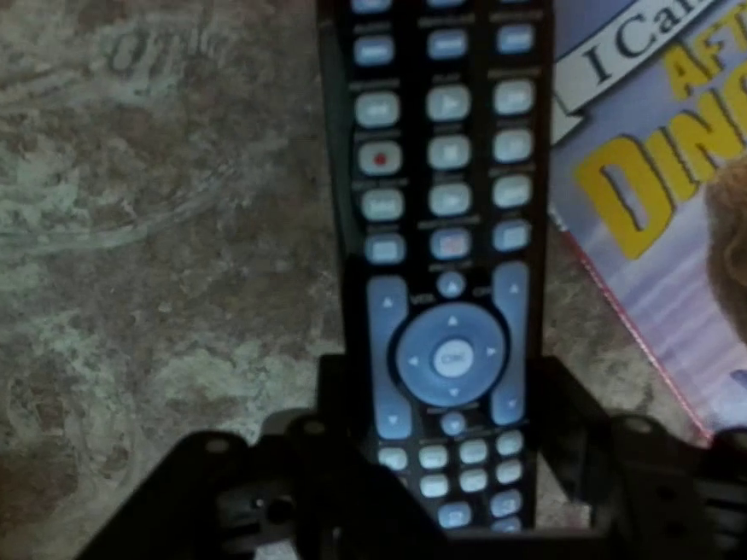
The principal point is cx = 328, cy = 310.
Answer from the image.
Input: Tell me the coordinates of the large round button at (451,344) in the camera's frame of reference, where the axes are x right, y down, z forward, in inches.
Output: (1.1, 0.3, 5.5)
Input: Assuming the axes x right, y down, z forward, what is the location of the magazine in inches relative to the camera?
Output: (4.4, -0.7, 7.0)
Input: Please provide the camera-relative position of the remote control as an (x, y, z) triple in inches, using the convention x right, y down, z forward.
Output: (0.8, -1.9, 4.7)
